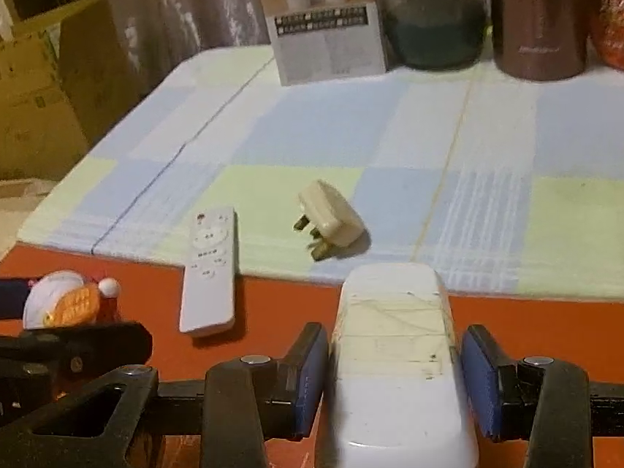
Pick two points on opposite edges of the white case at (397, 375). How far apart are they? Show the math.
Actual span ≈ 3.1 cm
Endpoints: (330, 375), (462, 375)
Apparent span = 462 - 330 = 132 px
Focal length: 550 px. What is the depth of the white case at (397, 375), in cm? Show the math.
Distance = focal length × actual span / apparent span = 550 × 3.1 / 132 = 12.9 cm
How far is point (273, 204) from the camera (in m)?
0.467
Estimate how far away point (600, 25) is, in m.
0.578
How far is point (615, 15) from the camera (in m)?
0.560
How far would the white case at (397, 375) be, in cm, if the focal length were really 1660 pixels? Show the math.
Distance = focal length × actual span / apparent span = 1660 × 3.1 / 132 = 39.0 cm
